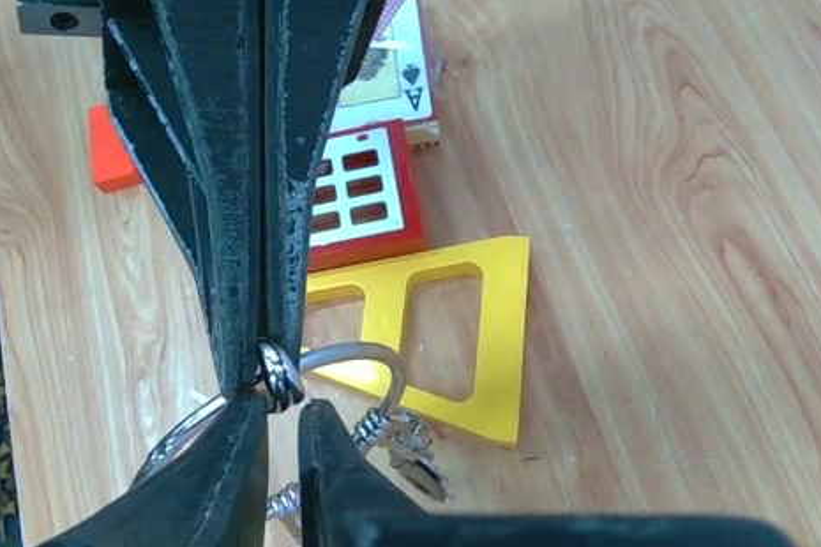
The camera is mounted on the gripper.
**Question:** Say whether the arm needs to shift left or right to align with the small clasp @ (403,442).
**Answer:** right

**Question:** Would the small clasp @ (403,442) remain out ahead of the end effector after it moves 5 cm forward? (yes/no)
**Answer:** yes

